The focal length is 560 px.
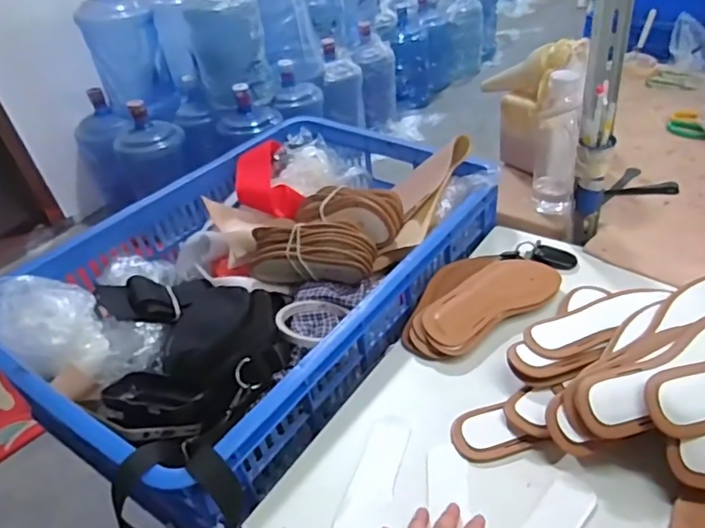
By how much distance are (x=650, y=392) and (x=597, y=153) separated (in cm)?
32.5

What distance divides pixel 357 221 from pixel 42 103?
5.956 ft

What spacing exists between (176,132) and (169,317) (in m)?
1.52

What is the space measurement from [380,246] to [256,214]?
21.0 centimetres

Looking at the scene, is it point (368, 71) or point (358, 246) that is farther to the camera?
point (368, 71)

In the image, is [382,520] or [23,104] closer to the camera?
[382,520]

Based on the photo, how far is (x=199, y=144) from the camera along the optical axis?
213.0 centimetres

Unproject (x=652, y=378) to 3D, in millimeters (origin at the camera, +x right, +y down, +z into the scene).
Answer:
(255, 97, 443)

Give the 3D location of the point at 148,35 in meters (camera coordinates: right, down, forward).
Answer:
(-0.687, -0.775, 2.069)

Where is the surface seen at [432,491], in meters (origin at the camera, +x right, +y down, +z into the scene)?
(0.071, 0.202, 0.477)

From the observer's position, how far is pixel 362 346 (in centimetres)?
64.4

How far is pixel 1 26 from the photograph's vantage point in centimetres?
195.4

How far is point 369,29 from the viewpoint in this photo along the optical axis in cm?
246.6

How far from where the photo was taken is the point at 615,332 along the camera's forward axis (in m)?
0.53

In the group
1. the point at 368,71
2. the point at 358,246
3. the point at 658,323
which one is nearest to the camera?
the point at 658,323

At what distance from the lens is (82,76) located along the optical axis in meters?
2.17

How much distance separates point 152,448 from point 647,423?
0.43 metres

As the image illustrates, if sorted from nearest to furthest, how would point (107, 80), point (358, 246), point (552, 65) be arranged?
point (358, 246), point (552, 65), point (107, 80)

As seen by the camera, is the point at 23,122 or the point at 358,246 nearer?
the point at 358,246

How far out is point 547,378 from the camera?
1.695 feet

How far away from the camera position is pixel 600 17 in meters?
0.61

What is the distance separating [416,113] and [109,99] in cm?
131.7

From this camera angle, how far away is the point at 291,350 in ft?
1.99
